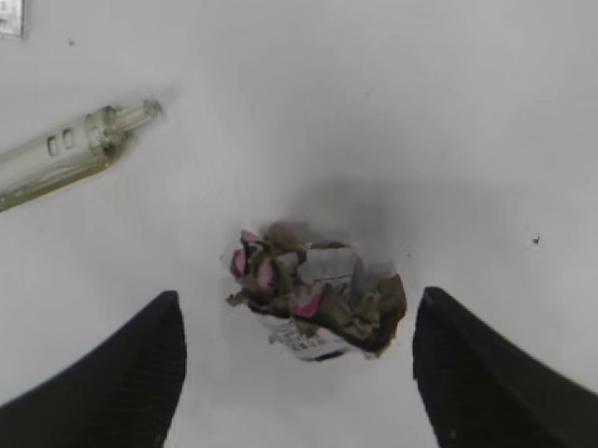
Tell me the distance between the spot at (202, 182) and the spot at (248, 183). Measure in cm. About 1.4 cm.
Which object, the crumpled paper at (318, 299) or the spot at (125, 305), has more distance to the camera? The spot at (125, 305).
How much is the distance from the crumpled paper at (318, 299) to the spot at (276, 394), in cm? About 5.5 cm.
Please report the distance between the lens and the spot at (8, 98). Measure in cm. About 13.7 cm.
How far off is the spot at (48, 62) from the spot at (8, 98), in cm? About 1.7 cm.
